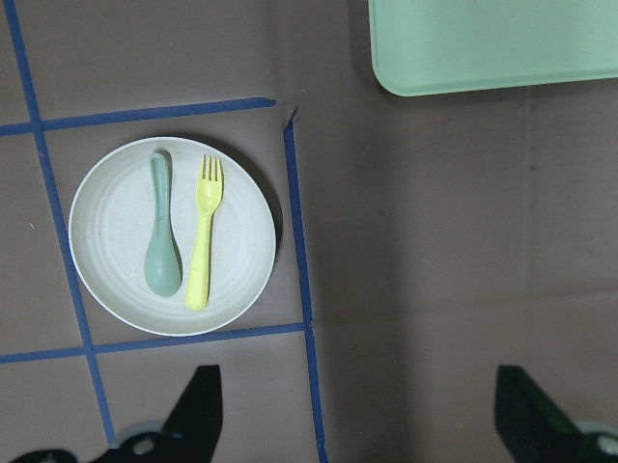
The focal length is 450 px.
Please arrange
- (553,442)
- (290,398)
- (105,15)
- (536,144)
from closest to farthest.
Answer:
(553,442)
(105,15)
(536,144)
(290,398)

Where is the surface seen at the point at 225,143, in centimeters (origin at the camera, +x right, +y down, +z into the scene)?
(-9.0, -8.6, 44.6)

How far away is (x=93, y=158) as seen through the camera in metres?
0.444

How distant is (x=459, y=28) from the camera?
0.425 meters

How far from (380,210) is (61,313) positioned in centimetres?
35.8

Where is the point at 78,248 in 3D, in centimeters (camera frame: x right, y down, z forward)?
(-23.8, 1.8, 45.0)

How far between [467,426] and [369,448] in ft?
0.396

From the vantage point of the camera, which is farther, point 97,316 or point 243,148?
point 97,316

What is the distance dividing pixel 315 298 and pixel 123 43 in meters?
0.313

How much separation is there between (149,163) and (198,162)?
0.046m

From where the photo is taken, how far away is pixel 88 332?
0.489 metres

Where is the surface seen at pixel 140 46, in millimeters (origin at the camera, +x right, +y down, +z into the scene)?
(-164, -171, 418)

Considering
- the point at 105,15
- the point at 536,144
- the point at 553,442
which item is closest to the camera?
the point at 553,442

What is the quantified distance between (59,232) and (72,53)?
177 mm

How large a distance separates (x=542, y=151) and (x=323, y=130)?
0.224 metres

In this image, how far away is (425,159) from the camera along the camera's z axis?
0.457 meters

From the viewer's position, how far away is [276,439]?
20.97 inches

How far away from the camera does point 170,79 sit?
0.427m

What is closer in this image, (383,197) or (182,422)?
(182,422)

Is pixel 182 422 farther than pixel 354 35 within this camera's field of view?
No

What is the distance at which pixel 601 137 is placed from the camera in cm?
45.9

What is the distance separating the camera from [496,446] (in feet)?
1.798

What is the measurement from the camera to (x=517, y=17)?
425mm
